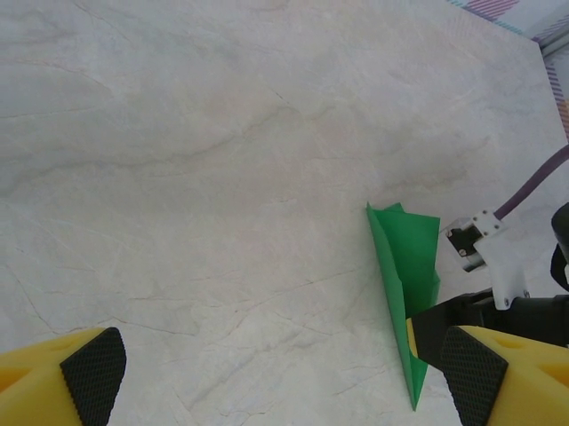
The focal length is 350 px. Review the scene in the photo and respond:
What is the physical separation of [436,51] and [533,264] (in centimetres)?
34.2

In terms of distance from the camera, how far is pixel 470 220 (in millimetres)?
280

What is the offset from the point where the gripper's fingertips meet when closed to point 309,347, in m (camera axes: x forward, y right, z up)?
(0.213, 0.026, -0.082)

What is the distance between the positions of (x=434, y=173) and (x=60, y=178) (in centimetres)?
40.5

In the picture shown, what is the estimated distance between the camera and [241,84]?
0.348m

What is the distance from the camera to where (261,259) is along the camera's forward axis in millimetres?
308

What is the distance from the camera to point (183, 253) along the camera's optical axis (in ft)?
0.917

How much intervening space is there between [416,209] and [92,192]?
33.7cm

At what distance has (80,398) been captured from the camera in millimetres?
75

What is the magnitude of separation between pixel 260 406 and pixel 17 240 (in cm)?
21.5

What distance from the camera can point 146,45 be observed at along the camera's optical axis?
313mm

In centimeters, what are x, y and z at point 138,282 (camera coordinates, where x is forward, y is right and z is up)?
(25.9, -10.5, -5.1)

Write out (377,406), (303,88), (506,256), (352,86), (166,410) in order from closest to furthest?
1. (166,410)
2. (506,256)
3. (377,406)
4. (303,88)
5. (352,86)

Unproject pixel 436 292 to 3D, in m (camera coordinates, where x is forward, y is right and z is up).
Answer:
(0.370, 0.168, -0.084)

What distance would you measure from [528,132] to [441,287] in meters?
0.372

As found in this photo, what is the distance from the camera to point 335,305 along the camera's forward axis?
1.076 ft

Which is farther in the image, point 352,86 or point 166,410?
point 352,86

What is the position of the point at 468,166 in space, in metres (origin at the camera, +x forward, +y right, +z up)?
(0.477, 0.260, 0.066)

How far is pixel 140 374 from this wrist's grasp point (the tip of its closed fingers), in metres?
0.197

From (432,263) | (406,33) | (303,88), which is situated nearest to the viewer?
(432,263)

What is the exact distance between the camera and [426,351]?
11.73 inches

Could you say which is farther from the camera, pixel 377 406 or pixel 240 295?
pixel 377 406

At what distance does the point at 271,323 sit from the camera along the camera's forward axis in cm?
29.6

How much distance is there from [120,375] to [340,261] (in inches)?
10.63

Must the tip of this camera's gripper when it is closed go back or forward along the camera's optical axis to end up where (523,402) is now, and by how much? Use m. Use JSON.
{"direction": "back", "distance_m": 0.028}

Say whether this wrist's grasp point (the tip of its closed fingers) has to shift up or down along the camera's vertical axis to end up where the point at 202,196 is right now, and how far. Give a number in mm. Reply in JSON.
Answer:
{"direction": "up", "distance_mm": 50}

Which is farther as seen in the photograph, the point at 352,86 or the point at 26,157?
the point at 352,86
